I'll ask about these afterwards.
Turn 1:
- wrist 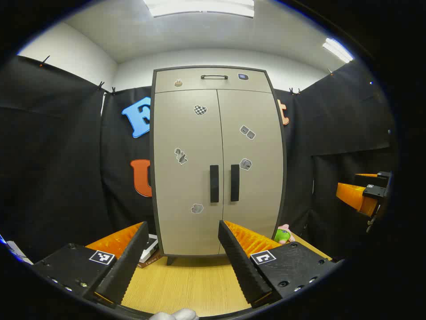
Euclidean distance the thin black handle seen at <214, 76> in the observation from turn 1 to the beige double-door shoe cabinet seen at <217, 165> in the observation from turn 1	16.9 inches.
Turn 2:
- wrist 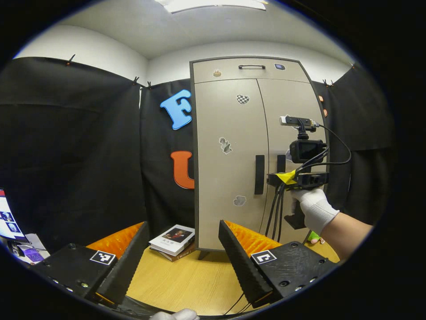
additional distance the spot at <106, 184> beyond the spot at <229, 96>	8.5 inches.
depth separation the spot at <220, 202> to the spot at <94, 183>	4.6 inches.
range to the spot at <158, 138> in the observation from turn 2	41.7 inches.
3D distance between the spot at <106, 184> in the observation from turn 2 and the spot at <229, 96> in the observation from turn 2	35.4 inches.
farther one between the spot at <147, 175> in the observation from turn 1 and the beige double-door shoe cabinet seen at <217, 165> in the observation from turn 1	The spot at <147, 175> in the observation from turn 1.
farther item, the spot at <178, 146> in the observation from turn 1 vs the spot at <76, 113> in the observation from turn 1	The spot at <76, 113> in the observation from turn 1.
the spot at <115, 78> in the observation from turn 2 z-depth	29.0 inches.
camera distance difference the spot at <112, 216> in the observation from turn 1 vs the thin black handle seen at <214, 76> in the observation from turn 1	13.7 inches.
